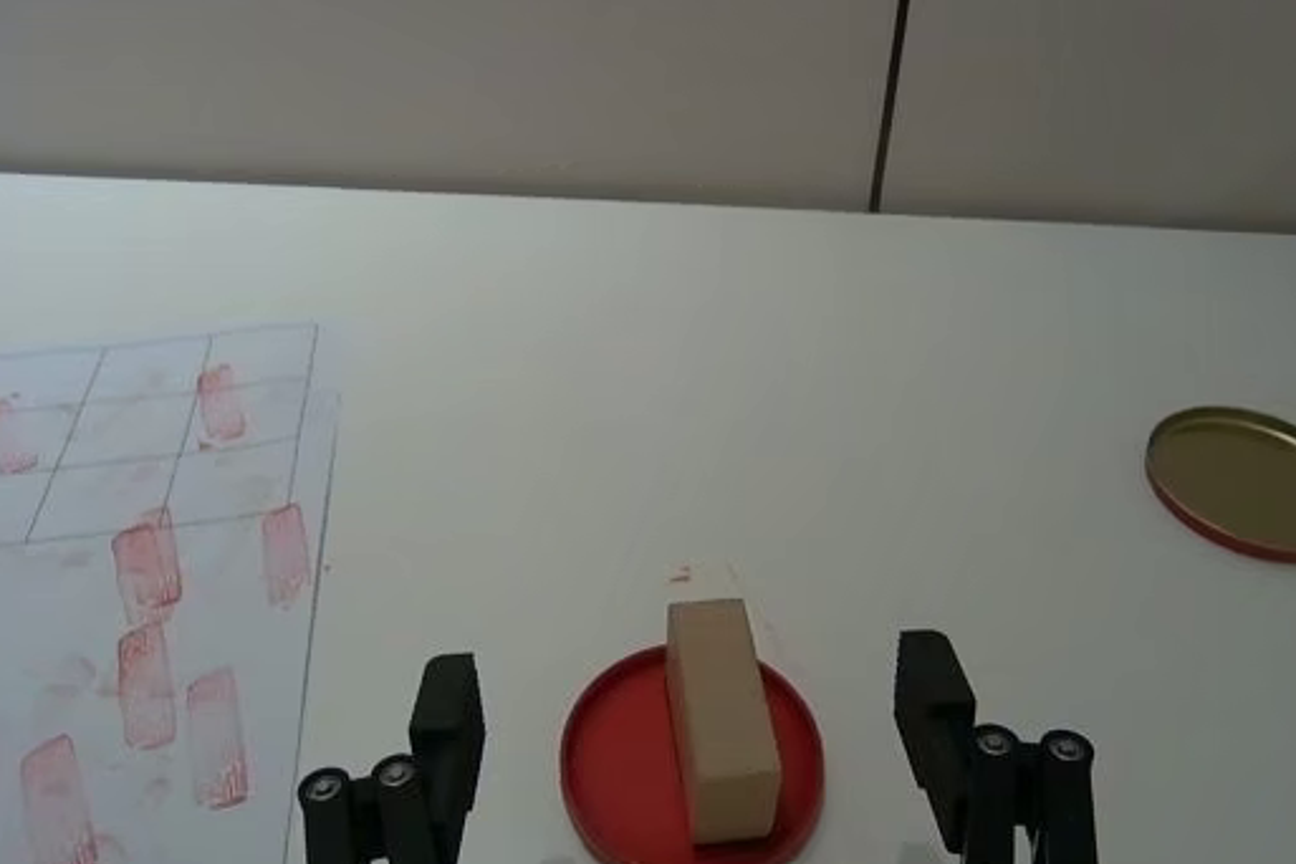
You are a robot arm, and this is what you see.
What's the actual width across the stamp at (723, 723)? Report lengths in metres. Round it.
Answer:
I'd put it at 0.02 m.
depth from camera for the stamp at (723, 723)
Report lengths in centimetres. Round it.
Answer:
It's roughly 22 cm from the lens.
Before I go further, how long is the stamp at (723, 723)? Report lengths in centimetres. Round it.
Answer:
5 cm.
